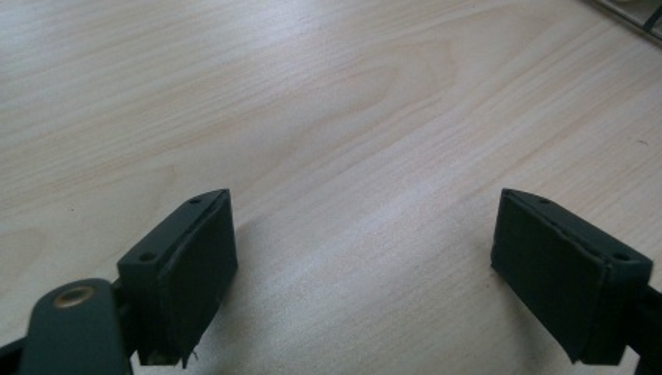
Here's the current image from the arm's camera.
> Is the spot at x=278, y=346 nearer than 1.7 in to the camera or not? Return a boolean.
false
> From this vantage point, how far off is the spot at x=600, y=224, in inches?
Estimated at 4.3 in.
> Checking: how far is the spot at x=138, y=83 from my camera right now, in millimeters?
About 139 mm from the camera.
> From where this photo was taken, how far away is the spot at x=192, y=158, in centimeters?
12.1 cm from the camera.
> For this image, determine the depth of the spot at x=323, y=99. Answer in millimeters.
134 mm or so.
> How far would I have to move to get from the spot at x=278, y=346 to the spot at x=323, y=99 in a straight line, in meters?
Somewhere around 0.090 m.
